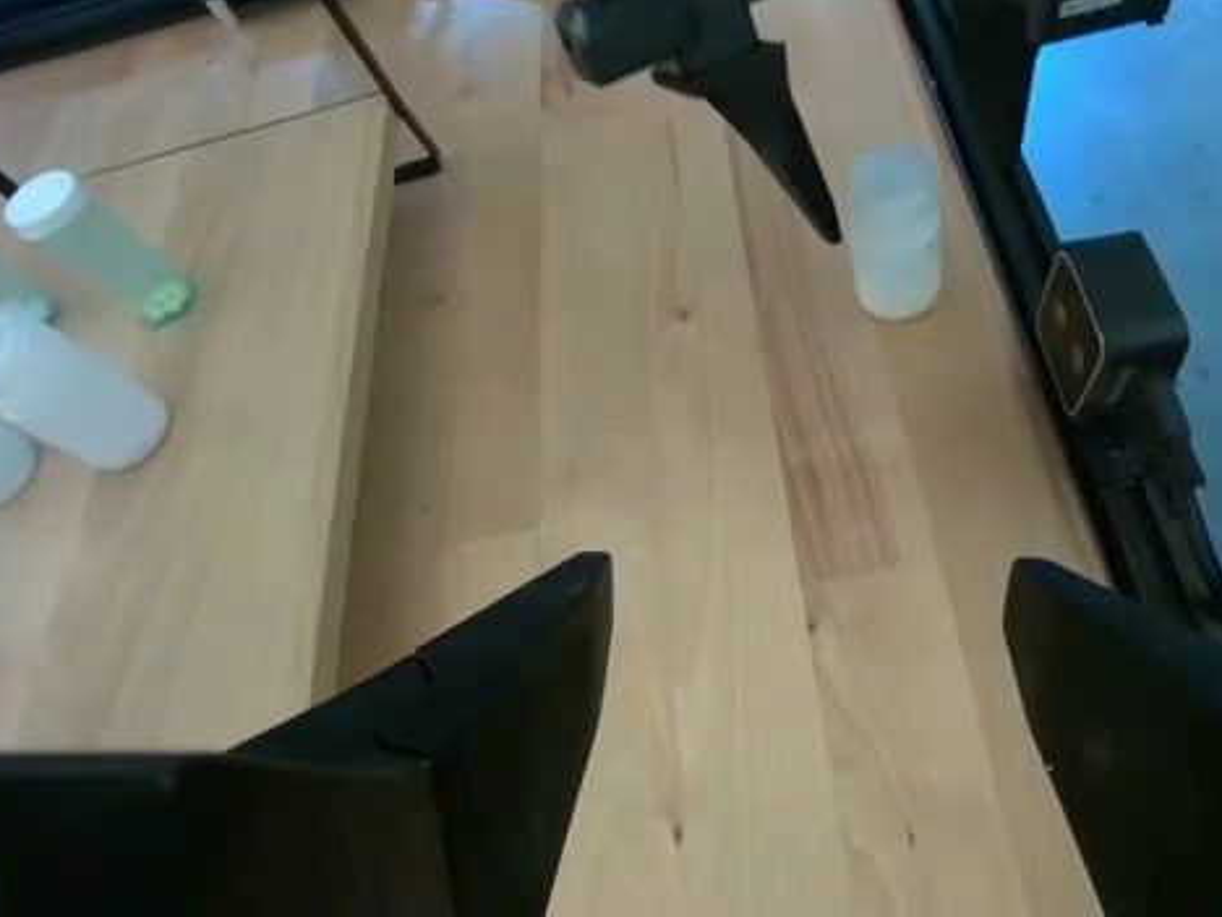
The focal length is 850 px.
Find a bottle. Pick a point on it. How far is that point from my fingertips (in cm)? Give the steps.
Where the fingertips would meet: at (815, 602), depth ≈ 11.0 cm
Bottle: at (58, 215), depth ≈ 30.4 cm
Forward = object depth - fingertip depth = 30.4 - 11.0 = 19.4 cm
Right of the fingertips ≈ -25.7 cm
Down from the fingertips ≈ -10.6 cm
Straight-line distance = √(forward² + right² + down²) = √(19.4² + (-25.7)² + (-10.6)²) = 33.9 cm
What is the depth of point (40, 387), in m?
0.277
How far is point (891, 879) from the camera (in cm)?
23.9
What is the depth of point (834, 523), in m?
0.296
